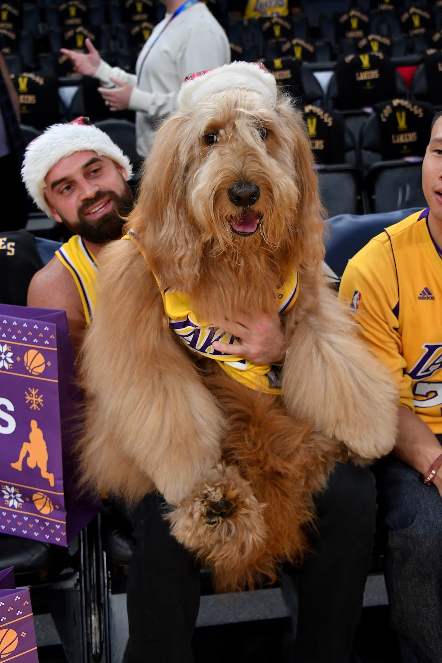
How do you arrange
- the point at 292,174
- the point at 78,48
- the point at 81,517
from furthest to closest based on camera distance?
the point at 78,48, the point at 81,517, the point at 292,174

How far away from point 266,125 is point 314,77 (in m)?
4.70

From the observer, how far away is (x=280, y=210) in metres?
1.41

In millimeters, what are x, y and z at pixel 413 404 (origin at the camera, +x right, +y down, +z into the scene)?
(596, 227, 1889)

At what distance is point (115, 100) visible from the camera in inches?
121

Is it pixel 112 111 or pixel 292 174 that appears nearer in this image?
pixel 292 174

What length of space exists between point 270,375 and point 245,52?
6.77m

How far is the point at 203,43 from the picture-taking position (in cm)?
281

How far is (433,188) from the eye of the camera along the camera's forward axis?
5.82 feet

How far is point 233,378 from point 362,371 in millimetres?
353

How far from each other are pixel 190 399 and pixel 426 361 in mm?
757

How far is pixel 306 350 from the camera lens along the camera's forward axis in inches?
65.1

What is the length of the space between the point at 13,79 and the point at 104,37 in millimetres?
3919

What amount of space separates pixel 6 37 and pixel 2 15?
1.09 metres

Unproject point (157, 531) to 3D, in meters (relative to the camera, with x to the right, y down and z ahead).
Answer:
(-0.16, 0.51, 1.55)

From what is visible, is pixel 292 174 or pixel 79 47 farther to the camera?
pixel 79 47

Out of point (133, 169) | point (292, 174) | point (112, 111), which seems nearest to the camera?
point (292, 174)

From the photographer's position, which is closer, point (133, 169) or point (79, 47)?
point (133, 169)

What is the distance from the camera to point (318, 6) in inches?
413

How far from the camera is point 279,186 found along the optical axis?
139cm

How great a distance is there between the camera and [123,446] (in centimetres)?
159

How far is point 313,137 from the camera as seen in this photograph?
4.11 metres

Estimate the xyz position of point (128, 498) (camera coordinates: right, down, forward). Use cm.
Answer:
(-25, 45, 166)
